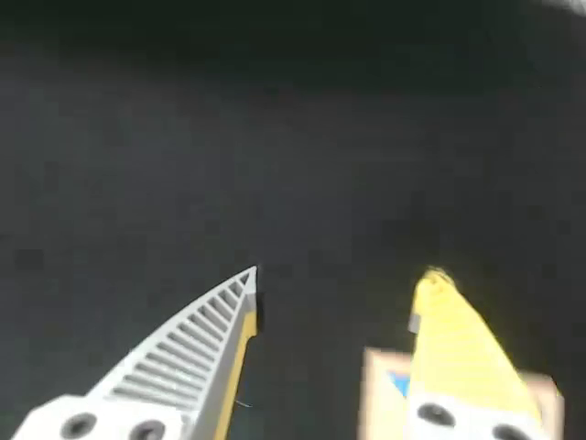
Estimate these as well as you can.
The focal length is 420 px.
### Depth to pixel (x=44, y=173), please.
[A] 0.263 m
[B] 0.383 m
A

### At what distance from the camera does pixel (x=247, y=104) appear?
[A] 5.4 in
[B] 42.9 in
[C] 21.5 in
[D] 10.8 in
D

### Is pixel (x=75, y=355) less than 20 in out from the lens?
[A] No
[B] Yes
B

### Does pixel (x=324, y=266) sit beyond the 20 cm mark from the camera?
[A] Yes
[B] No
A

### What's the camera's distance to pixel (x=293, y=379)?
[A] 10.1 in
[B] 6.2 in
A

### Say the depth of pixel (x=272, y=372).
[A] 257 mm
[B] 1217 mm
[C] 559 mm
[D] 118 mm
A

